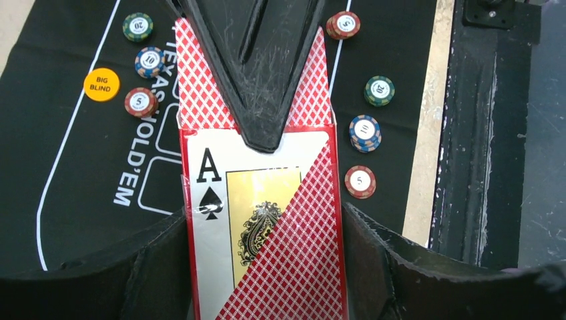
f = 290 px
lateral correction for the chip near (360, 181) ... 10.4 cm to the right.
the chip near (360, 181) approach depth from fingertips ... 14.9 cm.
